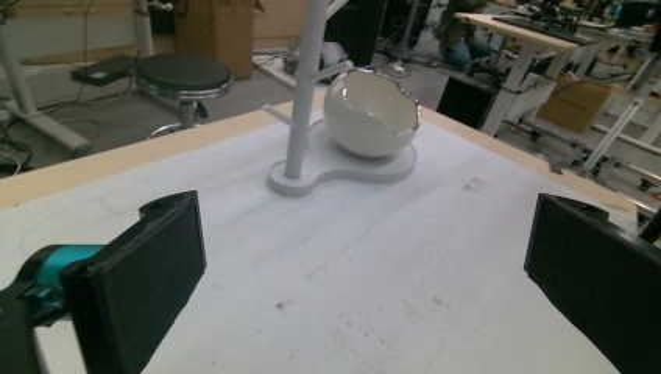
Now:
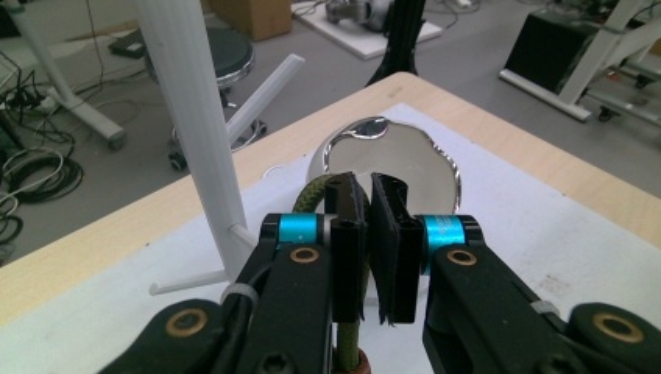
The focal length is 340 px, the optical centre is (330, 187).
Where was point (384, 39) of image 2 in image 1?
hidden
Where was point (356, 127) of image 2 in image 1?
[358, 68]
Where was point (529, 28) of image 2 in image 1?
[450, 87]
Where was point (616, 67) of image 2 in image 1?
[516, 124]
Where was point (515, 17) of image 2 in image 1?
[438, 83]
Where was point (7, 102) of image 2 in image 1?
out of view
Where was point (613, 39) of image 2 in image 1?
[510, 97]
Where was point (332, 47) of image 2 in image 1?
[289, 92]
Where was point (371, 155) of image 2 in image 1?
[365, 92]
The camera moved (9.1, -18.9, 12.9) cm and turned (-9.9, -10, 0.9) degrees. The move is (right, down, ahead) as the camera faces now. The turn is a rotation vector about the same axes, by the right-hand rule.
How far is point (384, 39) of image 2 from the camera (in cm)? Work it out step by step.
Same point in image 1: hidden, so can't triangulate
Depth by eye ≈ 211.4 cm
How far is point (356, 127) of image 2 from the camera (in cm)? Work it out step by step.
Same point in image 1: (358, 68)
Lens distortion: small
Without the rotation = (358, 68) rotated by (9.9, 10, -0.9) degrees = (422, -9)
Disparity in y = -9 − 127 = -136 px
Pixels from centre = -9 − 187 = -196 px
Depth = (focal length × move down − pixels from centre × move ahead) ÷ disparity = (340 × (-18.9) − (-196) × 12.9) ÷ (-136) = (-6426 − (-2528.4)) ÷ (-136) = -3897.6 ÷ (-136) = 28.7 cm
